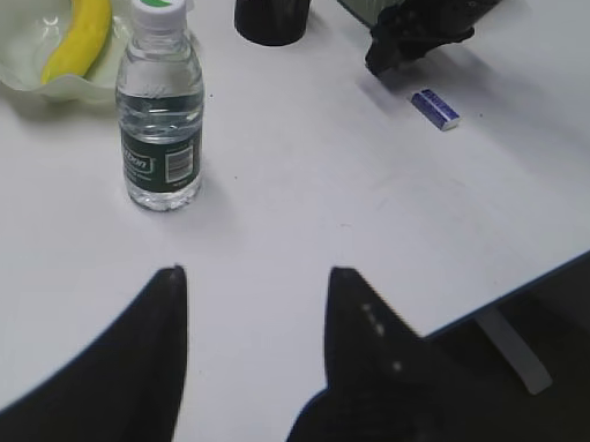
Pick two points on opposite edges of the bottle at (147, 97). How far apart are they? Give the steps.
Actual size ≈ 5.5 cm
Endpoints: (117, 97), (203, 97)
Size in the image = 203 - 117 = 86 px
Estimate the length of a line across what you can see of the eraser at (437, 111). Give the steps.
Actual size ≈ 4.6 cm
Endpoints: (417, 92), (453, 126)
Size in the image = sqrt((453 - 417)^2 + (126 - 92)^2) = 50 px
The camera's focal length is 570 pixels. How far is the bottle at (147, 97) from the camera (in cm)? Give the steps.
Distance from the camera = focal length * actual size / size in the image = 570 * 5.5 / 86 = 36.5 cm
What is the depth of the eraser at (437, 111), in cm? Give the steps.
Distance from the camera = focal length * actual size / size in the image = 570 * 4.6 / 50 = 52.4 cm
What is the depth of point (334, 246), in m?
0.424
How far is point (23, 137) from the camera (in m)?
0.474
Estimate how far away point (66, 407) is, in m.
0.070
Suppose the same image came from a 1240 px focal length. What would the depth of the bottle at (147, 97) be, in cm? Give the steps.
Distance from the camera = focal length * actual size / size in the image = 1240 * 5.5 / 86 = 79.3 cm
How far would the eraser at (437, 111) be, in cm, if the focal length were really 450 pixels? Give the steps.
Distance from the camera = focal length * actual size / size in the image = 450 * 4.6 / 50 = 41.4 cm
